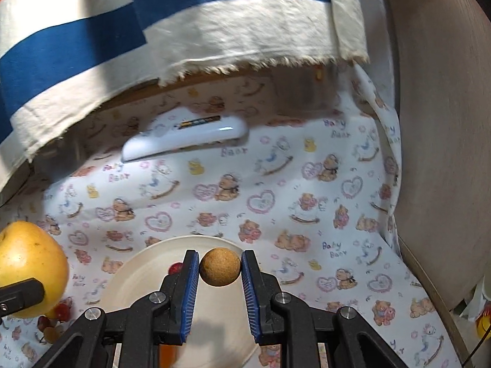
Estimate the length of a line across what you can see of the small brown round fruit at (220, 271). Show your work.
Physical size ≈ 2.2 cm
Edge pixels: (220, 247), (220, 286)
Apparent size = 286 − 247 = 39 px
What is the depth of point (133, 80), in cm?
21.9
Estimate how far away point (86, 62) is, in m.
0.162
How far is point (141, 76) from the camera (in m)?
0.221
